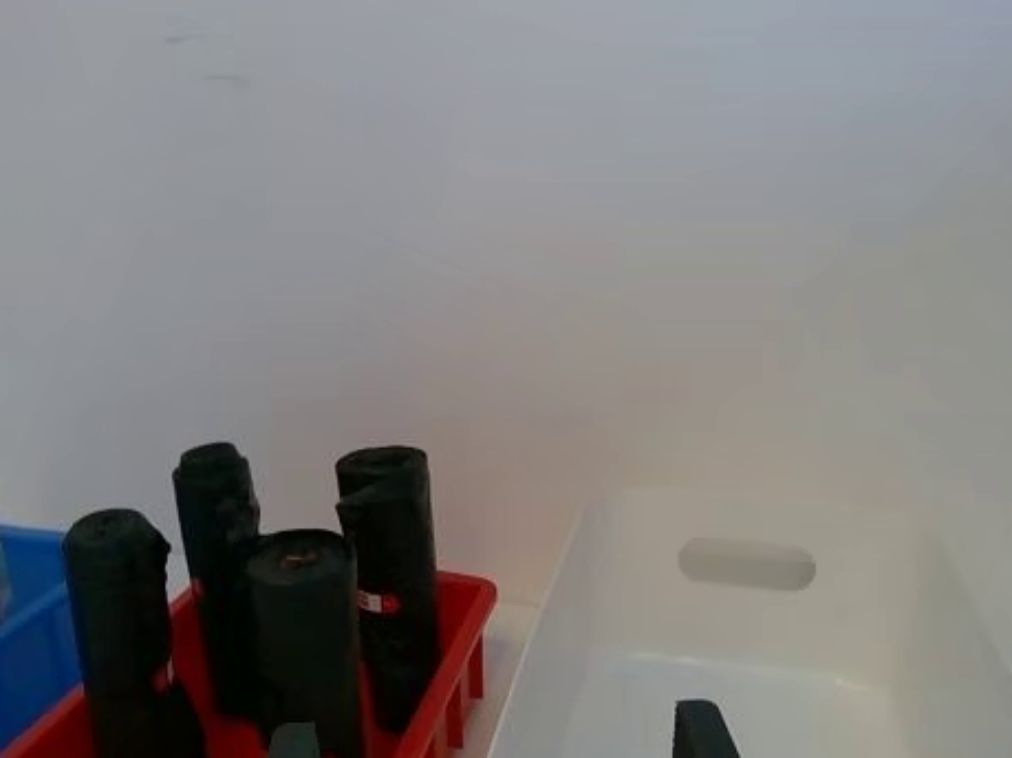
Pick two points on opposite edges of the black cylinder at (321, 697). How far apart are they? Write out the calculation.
Actual size ≈ 3.9 cm
Endpoints: (264, 702), (361, 695)
Size in pixels = √((361 - 264)² + (702 - 695)²) = 97 px
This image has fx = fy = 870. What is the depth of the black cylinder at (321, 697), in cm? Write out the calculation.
Depth = focal length · actual size / size in pixels = 870 · 3.9 / 97 = 35.0 cm
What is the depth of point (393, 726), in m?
0.479
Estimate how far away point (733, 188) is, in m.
0.484
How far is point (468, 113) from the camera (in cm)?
50.8
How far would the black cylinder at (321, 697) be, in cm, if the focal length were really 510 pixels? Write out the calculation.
Depth = focal length · actual size / size in pixels = 510 · 3.9 / 97 = 20.5 cm
